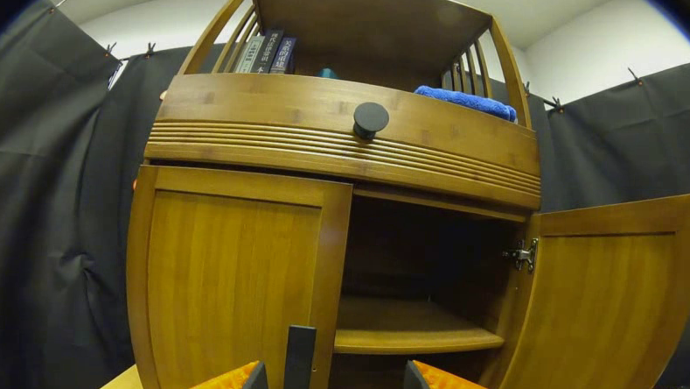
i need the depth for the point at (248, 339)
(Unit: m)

Depth: 0.274 meters.

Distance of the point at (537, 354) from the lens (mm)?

I'd estimate 264 millimeters.

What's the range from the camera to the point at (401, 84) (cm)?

Roughly 74.8 centimeters from the viewpoint.

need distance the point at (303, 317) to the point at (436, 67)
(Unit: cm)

About 80.4 centimeters.

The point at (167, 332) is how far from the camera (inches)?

I'd estimate 10.2 inches.

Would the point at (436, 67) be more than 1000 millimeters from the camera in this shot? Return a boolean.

false

